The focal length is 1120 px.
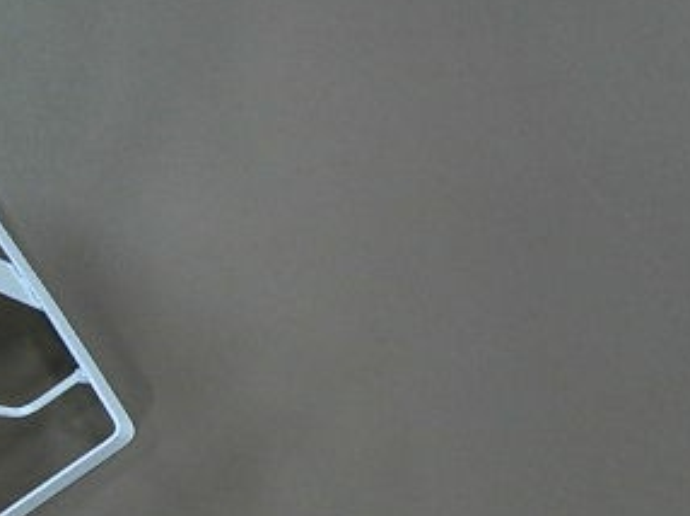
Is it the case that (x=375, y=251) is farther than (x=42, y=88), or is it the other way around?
(x=42, y=88)

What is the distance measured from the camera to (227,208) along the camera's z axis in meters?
0.43

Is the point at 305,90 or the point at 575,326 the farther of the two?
the point at 305,90

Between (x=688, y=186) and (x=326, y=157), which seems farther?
(x=326, y=157)

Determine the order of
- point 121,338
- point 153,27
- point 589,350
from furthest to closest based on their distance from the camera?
point 153,27, point 121,338, point 589,350

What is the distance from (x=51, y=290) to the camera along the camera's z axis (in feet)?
1.42

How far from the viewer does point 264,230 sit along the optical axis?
1.391 feet

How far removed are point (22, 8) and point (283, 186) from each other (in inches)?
5.03

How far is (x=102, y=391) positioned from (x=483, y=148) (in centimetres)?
16.2

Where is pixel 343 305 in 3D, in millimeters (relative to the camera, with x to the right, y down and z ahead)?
(0, 17, 412)

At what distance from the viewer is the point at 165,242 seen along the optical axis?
43.0 cm

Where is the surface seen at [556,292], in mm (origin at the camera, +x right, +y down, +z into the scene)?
(76, 12, 399)

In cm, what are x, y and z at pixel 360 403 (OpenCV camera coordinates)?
(0.6, 5.2, 40.2)

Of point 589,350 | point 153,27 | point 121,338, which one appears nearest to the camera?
point 589,350

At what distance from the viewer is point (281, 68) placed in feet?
1.44

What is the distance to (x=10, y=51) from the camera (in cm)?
46.0

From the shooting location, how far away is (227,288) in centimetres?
42.1

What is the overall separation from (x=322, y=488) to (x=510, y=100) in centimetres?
15.8

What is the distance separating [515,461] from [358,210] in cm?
10.9

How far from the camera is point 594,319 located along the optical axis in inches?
15.51

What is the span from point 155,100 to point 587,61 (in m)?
0.16

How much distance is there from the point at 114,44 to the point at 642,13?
0.662 ft

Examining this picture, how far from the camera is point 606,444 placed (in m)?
0.38
